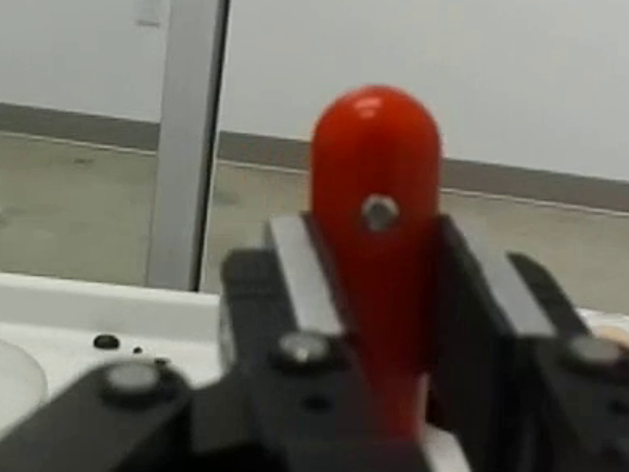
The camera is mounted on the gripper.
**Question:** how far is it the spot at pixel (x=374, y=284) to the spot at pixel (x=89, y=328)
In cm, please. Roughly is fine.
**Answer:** About 47 centimeters

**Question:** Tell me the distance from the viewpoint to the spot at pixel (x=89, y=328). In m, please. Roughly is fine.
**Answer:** About 0.62 meters

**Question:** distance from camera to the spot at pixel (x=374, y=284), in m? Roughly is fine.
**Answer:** About 0.17 meters

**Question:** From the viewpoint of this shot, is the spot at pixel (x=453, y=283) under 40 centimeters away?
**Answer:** Yes

